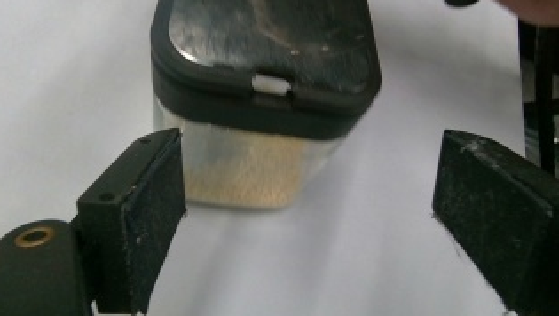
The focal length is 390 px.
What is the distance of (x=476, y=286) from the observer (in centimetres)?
19.8

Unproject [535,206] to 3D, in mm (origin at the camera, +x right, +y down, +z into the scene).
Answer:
(47, 9, 72)

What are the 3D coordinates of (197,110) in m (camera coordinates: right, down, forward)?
(-0.026, -0.015, 0.123)

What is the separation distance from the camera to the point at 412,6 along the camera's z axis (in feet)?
1.00

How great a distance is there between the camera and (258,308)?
0.17 meters

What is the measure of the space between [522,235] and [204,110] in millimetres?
91

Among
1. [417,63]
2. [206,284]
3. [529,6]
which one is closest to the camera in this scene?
[206,284]

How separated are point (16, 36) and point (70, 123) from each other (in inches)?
2.46

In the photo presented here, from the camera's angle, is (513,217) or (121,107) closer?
(513,217)

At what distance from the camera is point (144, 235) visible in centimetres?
7.8

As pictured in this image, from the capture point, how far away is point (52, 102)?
0.18 metres

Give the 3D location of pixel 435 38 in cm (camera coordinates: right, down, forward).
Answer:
(11.8, -9.1, 29.1)

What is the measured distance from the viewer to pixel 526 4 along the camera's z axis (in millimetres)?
205

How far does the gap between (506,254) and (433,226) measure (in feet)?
0.44

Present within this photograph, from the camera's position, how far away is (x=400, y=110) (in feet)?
0.80

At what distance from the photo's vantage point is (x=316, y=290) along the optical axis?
0.574 feet

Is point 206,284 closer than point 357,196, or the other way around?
point 206,284

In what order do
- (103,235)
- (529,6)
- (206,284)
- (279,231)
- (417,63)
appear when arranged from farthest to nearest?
(417,63) → (529,6) → (279,231) → (206,284) → (103,235)

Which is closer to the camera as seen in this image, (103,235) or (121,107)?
(103,235)

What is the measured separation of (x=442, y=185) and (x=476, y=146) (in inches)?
0.57

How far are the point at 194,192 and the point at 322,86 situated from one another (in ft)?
0.26

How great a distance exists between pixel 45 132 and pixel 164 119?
0.09 metres

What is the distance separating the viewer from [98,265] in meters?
0.07
